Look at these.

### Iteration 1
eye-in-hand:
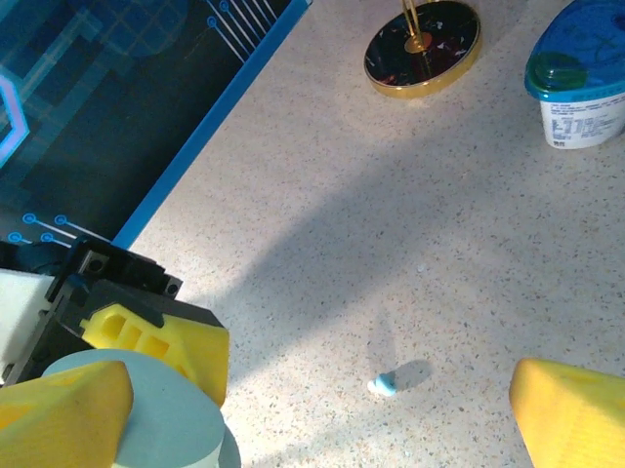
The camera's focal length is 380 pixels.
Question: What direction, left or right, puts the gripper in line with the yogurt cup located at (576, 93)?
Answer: right

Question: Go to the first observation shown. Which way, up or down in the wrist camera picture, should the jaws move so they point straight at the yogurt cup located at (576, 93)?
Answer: up


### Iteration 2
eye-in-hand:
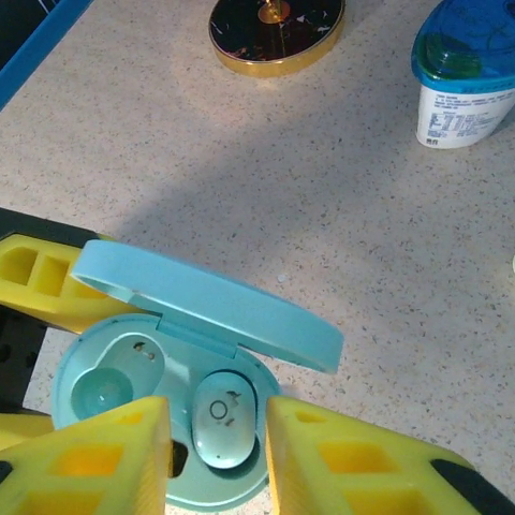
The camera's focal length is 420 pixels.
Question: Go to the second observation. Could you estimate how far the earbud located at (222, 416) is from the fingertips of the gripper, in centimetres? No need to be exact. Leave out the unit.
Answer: 1

